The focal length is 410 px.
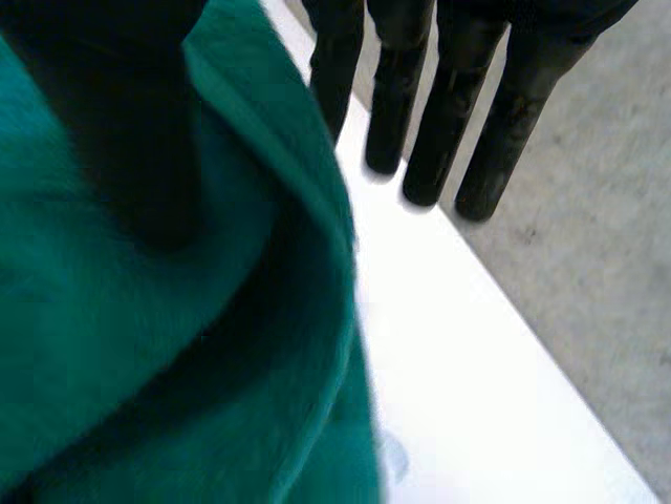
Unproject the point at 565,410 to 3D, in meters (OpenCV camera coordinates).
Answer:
(0.272, 0.188, 0.477)

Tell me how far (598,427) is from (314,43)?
68.3 cm

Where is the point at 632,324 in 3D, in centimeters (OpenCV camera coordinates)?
(35.5, 9.0, 48.2)

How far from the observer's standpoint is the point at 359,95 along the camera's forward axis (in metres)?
0.64

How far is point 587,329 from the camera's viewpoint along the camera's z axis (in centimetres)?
50.9

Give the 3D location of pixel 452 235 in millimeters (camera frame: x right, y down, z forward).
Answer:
(161, -17, 553)

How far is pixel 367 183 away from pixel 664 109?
32.4cm

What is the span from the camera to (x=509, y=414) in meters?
0.40

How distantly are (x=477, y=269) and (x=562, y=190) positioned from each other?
0.14m

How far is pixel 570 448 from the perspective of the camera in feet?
1.43

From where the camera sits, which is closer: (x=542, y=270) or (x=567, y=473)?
(x=567, y=473)

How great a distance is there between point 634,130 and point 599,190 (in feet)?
0.23

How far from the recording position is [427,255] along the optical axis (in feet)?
1.55

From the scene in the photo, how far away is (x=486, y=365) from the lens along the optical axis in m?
0.42

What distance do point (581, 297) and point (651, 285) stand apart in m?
0.07

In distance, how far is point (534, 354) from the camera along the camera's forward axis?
50.3 cm

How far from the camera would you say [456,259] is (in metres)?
0.52

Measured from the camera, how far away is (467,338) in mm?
426

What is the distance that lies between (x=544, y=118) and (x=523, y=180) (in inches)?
3.05
